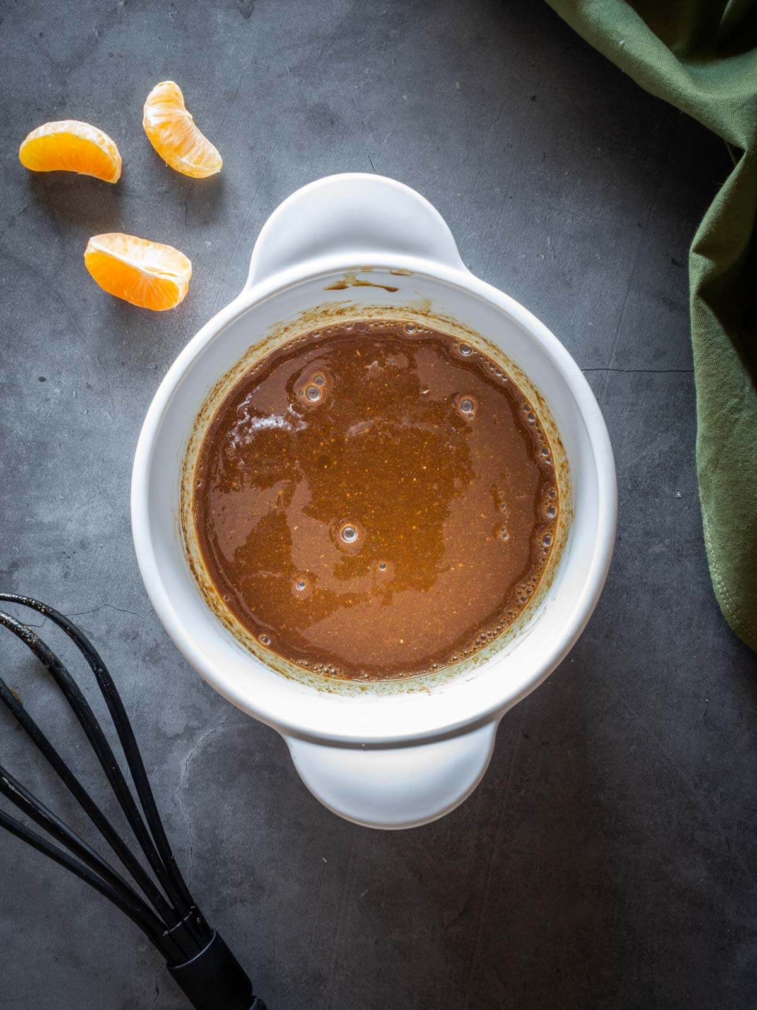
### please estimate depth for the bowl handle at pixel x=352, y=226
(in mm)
About 366 millimeters from the camera.

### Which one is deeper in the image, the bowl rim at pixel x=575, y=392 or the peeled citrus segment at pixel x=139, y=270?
The peeled citrus segment lies farther out.

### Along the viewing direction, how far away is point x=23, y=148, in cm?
Looks like 42.9 centimeters.

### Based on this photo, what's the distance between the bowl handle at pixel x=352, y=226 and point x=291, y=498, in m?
0.102 meters

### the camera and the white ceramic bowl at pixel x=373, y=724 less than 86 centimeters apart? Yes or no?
yes

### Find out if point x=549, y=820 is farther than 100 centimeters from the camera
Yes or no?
no

